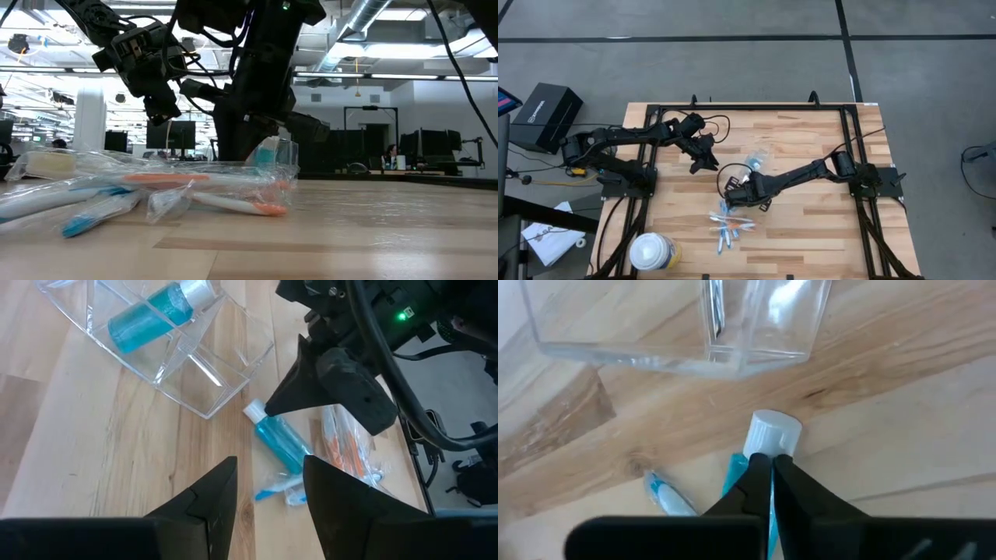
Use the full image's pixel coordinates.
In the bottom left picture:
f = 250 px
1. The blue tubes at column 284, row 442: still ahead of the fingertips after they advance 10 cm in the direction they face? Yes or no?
Yes.
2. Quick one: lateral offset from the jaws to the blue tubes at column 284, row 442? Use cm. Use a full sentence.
Taken left-right from the claw, the blue tubes at column 284, row 442 is located 2.5 cm to the right.
